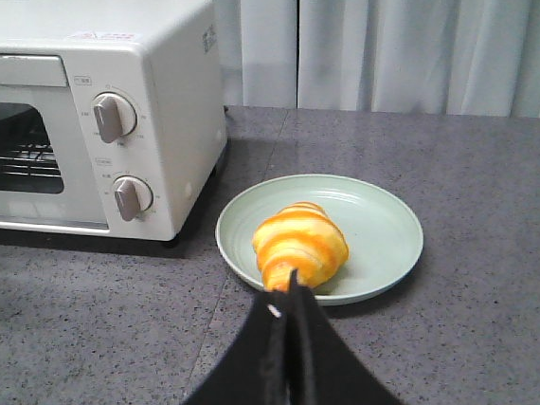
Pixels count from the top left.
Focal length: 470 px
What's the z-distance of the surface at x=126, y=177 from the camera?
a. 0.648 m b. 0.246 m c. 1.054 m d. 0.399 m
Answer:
d. 0.399 m
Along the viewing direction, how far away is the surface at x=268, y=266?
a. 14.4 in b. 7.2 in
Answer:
a. 14.4 in
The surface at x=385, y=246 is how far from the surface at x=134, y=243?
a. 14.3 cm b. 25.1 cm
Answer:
b. 25.1 cm
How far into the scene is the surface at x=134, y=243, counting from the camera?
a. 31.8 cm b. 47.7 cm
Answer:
b. 47.7 cm
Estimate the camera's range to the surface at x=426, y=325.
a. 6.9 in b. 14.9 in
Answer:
b. 14.9 in
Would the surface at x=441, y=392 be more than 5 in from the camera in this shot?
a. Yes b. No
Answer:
a. Yes
